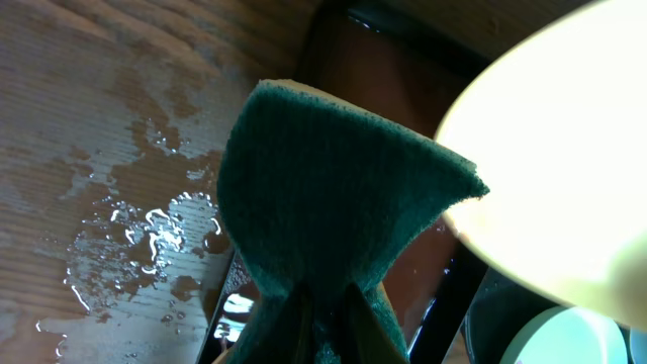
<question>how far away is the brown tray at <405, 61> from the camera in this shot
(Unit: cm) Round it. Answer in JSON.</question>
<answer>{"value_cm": 23}</answer>
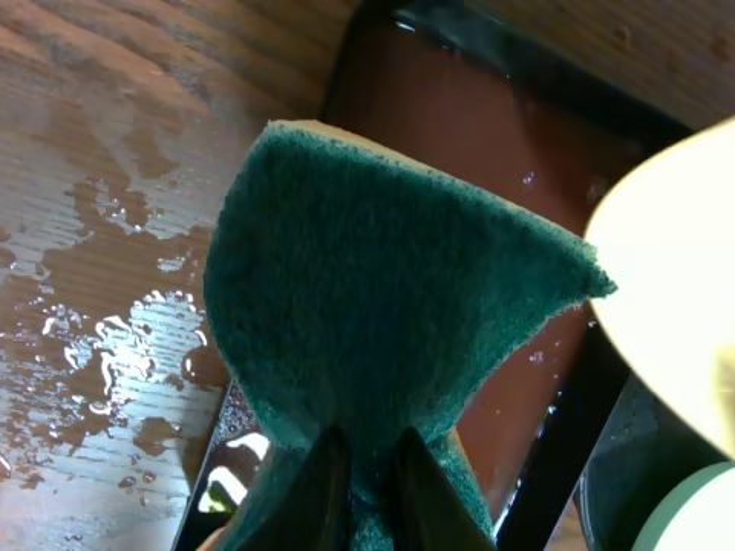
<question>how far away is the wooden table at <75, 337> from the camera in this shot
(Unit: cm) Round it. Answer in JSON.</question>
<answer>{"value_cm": 21}</answer>
